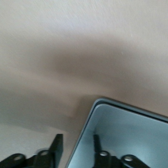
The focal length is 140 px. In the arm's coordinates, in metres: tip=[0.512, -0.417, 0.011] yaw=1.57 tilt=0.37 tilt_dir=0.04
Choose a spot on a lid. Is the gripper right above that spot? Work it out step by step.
Lid: at (143, 145)
Going straight down, the gripper lands at: (77, 135)
Gap right in the picture ≈ 0.084 m
Gap up in the picture ≈ -0.018 m
Picture right, in the arm's axes = (cos(yaw), sin(yaw)) = (cos(1.57), sin(1.57)) = (0.001, 1.000)
Picture up, in the arm's axes = (-sin(yaw), cos(yaw)) = (-1.000, 0.001)
Move = gap right * picture right + gap up * picture up = 0.084 * (0.001, 1.000) + (-0.018) * (-1.000, 0.001) = (0.018, 0.084) m
Goal = tip + move = (0.512, -0.417) + (0.018, 0.084) = (0.530, -0.333) m
Distance to move = sqrt(0.018^2 + 0.084^2) = 0.086 m
Lined up (within 0.02 m)? 0.086 >= 0.02, so no
